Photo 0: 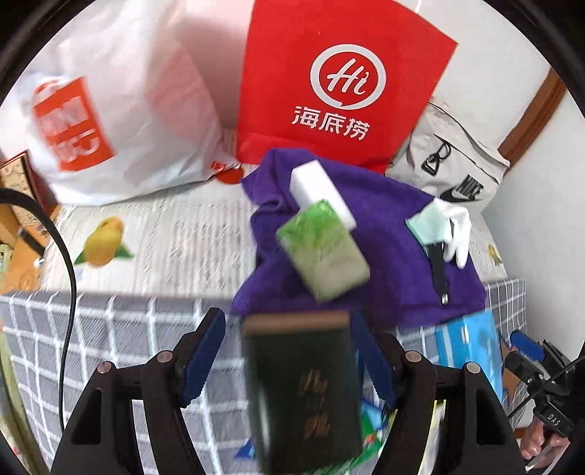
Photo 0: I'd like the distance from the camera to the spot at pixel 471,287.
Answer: 258 millimeters
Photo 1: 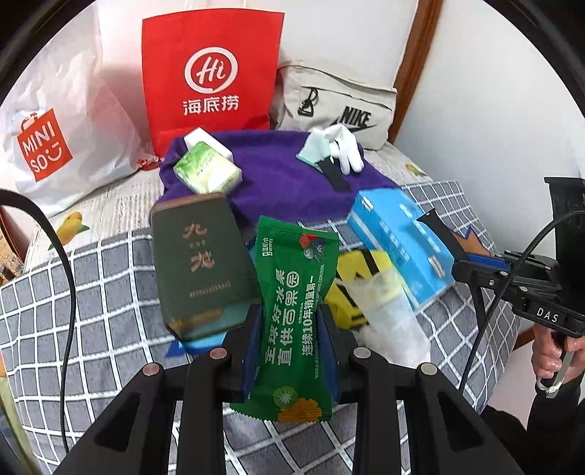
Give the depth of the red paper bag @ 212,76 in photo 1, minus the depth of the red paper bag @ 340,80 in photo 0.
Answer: 76 millimeters
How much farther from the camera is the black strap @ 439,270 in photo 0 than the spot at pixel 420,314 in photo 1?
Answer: 38 millimeters
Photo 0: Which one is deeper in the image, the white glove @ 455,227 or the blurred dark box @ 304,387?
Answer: The white glove
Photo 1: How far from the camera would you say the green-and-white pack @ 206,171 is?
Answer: 235 millimeters
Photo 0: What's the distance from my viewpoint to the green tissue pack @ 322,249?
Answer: 183 millimeters
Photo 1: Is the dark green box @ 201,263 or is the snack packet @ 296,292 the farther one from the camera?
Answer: The dark green box
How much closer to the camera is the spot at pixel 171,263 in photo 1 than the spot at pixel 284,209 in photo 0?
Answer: 62 millimeters
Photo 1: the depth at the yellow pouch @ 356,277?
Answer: 230 millimeters
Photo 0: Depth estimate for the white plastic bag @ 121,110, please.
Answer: 108 millimeters
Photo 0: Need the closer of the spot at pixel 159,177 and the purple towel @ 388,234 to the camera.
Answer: The spot at pixel 159,177
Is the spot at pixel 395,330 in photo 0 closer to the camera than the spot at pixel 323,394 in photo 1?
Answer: No
